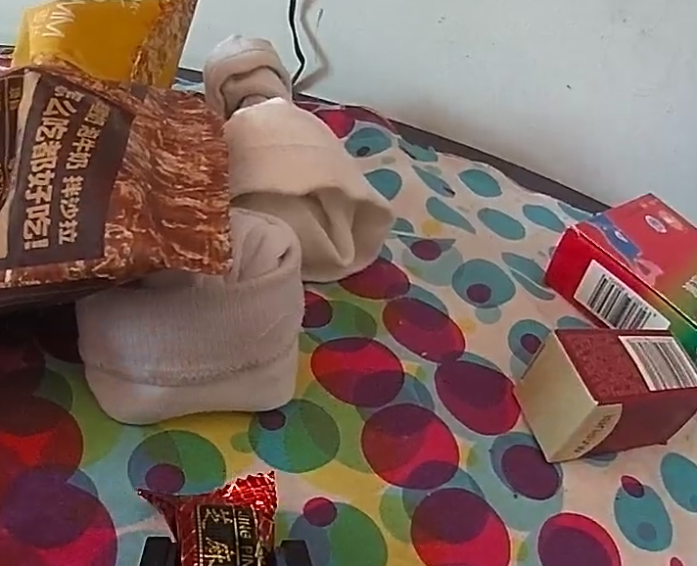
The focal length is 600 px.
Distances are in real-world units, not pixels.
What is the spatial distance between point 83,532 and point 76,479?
0.015 meters

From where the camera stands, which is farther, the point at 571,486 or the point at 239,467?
the point at 571,486

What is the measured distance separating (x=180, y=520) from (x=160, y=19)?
206 mm

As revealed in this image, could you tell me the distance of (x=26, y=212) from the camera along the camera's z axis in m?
0.115

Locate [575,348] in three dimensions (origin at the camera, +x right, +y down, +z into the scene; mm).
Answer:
(67, 16, 169)

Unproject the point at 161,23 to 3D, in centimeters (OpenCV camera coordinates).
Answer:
(-7.2, -11.2, 22.9)

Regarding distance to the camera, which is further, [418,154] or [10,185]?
[418,154]

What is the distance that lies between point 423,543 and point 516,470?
0.042 meters

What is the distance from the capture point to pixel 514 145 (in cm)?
35.6

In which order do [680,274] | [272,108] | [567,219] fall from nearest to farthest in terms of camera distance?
[272,108], [680,274], [567,219]

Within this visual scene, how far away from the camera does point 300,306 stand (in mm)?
152

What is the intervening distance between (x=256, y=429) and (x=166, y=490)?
0.101ft

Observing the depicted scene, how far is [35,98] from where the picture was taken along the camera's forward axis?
0.125 metres

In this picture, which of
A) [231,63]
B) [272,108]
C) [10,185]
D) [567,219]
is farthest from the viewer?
[567,219]

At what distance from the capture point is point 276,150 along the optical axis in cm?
19.1

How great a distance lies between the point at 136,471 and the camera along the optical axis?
13.6cm

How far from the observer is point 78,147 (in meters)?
0.118

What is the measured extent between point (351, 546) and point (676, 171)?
315 millimetres

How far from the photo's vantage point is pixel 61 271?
4.45 inches

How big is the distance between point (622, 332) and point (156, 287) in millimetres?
143

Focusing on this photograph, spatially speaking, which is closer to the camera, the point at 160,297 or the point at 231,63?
the point at 160,297

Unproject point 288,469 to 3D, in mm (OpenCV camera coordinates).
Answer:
(-15, 47, 147)

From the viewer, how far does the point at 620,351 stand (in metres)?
0.175
